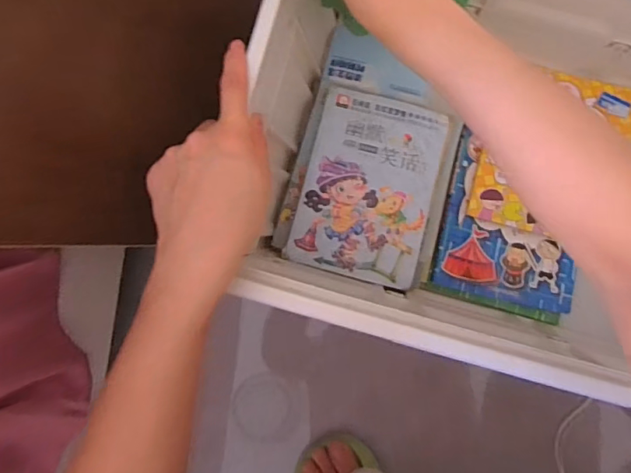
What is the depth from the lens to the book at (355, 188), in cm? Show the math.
Opposite edges: (392, 98), (343, 276)
Real span across the line of sight ≈ 20.9 cm
Apparent span = √((392 − 343)² + (276 − 98)²) = 185 px
Focal length ≈ 490 px
Distance = focal length × real span ÷ apparent span = 490 × 20.9 ÷ 185 = 55.4 cm
